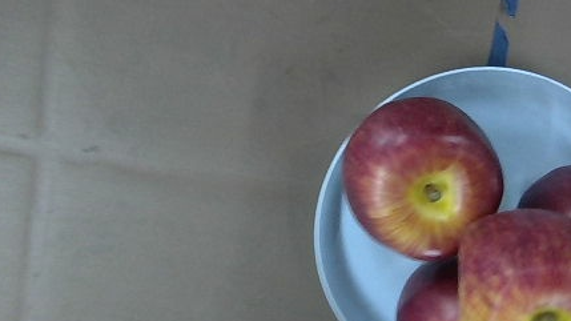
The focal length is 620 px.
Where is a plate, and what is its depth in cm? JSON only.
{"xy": [541, 124], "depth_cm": 33.4}
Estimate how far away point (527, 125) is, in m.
0.335
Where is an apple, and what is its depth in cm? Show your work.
Position in the image: (422, 173)
Edge pixels: (368, 230), (472, 120)
Size in pixels = √((472 − 368)² + (230 − 120)²) = 151 px
Actual size ≈ 7.0 cm
Distance from the camera = focal length × actual size ÷ size in pixels = 620 × 7.0 ÷ 151 = 28.7 cm
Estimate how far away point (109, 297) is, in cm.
34.7
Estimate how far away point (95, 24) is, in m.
0.324
